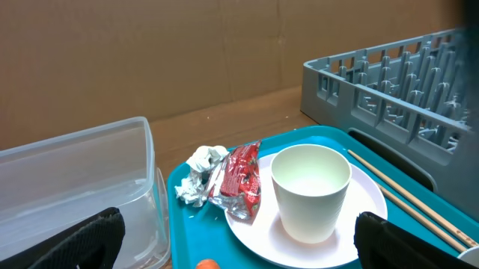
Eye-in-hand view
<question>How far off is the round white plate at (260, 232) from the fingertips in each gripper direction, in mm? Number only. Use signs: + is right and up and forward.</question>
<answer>+23, -148, +127</answer>
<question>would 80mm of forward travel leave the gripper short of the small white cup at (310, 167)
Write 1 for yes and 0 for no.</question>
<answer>1</answer>
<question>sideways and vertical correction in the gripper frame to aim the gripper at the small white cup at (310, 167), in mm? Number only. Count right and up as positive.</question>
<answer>+75, -73</answer>
